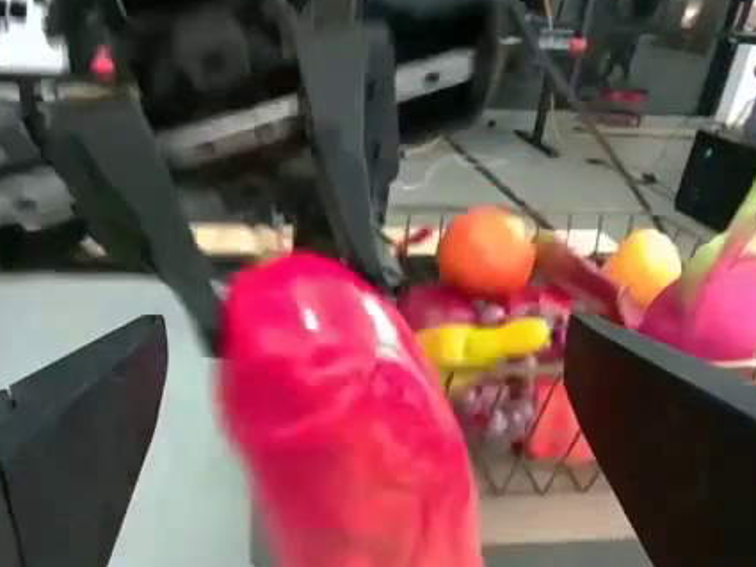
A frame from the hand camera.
### Could you tell me the side and height adjustment to line the gripper up with the red toy located at 344,411 in centimetres?
Jog 0.6 centimeters to the left and 1.5 centimeters down.

### How far does the TCP still need to travel forward to reach the level of the pink dragon fruit located at 753,313 in centimetres?
About 18.7 centimeters, forward only.

### Relative to where the hand is now, is the pink dragon fruit located at 753,313 left or right?
The pink dragon fruit located at 753,313? right.

### Could you estimate how far the red toy located at 344,411 is from the camera in centimetres?
The camera is 11.4 centimeters from the red toy located at 344,411.

